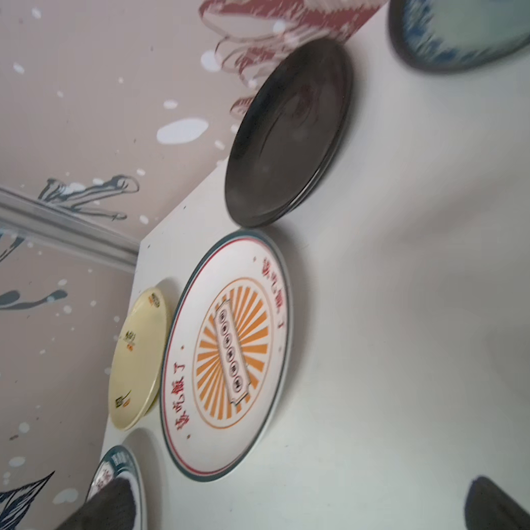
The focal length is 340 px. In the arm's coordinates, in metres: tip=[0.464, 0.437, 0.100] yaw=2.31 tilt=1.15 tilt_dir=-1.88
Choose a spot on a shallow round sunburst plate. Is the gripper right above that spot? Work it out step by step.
Shallow round sunburst plate: pixel (226, 355)
Spot straight below the gripper: (438, 485)
Error right in the picture ≈ -0.156 m
Error up in the picture ≈ 0.084 m
Picture right, in the arm's axes = (cos(yaw), sin(yaw)) = (cos(2.31), sin(2.31)) = (-0.674, 0.739)
Picture up, in the arm's axes = (-sin(yaw), cos(yaw)) = (-0.739, -0.674)
Move = error right * picture right + error up * picture up = -0.156 * (-0.674, 0.739) + 0.084 * (-0.739, -0.674) = (0.043, -0.172) m
New position = tip + move = (0.464, 0.437) + (0.043, -0.172) = (0.507, 0.265) m
Length of the move = sqrt(0.043^2 + (-0.172)^2) = 0.177 m
Lined up (within 0.02 m)? 0.177 >= 0.02, so no
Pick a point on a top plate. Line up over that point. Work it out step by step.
Top plate: pixel (135, 370)
Spot straight below the gripper: (438, 485)
Error right in the picture ≈ -0.363 m
Error up in the picture ≈ 0.111 m
Picture right, in the arm's axes = (cos(yaw), sin(yaw)) = (cos(2.31), sin(2.31)) = (-0.674, 0.739)
Picture up, in the arm's axes = (-sin(yaw), cos(yaw)) = (-0.739, -0.674)
Move = error right * picture right + error up * picture up = -0.363 * (-0.674, 0.739) + 0.111 * (-0.739, -0.674) = (0.163, -0.343) m
New position = tip + move = (0.464, 0.437) + (0.163, -0.343) = (0.627, 0.094) m
Length of the move = sqrt(0.163^2 + (-0.343)^2) = 0.380 m
Lined up already (within 0.02 m)? 0.380 >= 0.02, so no
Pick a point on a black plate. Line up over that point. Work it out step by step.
Black plate: pixel (290, 131)
Spot straight below the gripper: (438, 485)
Error right in the picture ≈ -0.075 m
Error up in the picture ≈ 0.247 m
Picture right, in the arm's axes = (cos(yaw), sin(yaw)) = (cos(2.31), sin(2.31)) = (-0.674, 0.739)
Picture up, in the arm's axes = (-sin(yaw), cos(yaw)) = (-0.739, -0.674)
Move = error right * picture right + error up * picture up = -0.075 * (-0.674, 0.739) + 0.247 * (-0.739, -0.674) = (-0.132, -0.222) m
New position = tip + move = (0.464, 0.437) + (-0.132, -0.222) = (0.332, 0.215) m
Length of the move = sqrt((-0.132)^2 + (-0.222)^2) = 0.258 m
Lined up already (within 0.02 m)? 0.258 >= 0.02, so no
